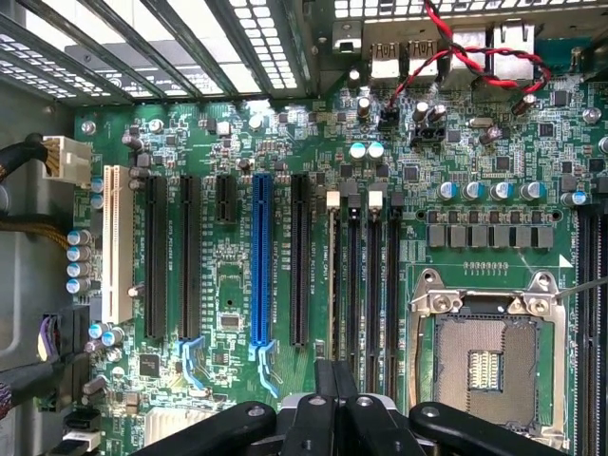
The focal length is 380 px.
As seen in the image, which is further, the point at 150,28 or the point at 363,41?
the point at 363,41

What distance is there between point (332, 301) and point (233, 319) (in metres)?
0.06

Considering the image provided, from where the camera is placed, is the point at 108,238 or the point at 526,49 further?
the point at 108,238

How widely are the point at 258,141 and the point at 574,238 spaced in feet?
0.56

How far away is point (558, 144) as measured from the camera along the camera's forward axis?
0.19 metres

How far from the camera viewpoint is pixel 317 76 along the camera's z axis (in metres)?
0.20

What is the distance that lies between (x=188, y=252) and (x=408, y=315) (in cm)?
12.3

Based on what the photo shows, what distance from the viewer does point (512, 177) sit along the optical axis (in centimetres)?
19.0

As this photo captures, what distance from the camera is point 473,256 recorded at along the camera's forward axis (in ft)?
0.63

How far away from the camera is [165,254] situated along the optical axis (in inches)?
8.32

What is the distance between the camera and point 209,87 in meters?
0.20

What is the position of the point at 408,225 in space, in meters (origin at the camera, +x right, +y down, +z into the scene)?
(0.055, -0.004, 0.196)

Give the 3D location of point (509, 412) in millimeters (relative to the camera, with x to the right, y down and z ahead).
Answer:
(105, 92, 188)

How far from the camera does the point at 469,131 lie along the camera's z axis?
7.59 inches

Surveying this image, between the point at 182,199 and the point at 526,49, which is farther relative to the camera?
the point at 182,199

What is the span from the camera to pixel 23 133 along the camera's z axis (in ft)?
0.64

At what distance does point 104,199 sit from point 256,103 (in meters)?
0.10

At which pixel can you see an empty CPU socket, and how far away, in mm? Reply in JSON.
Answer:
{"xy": [489, 356], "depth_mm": 190}
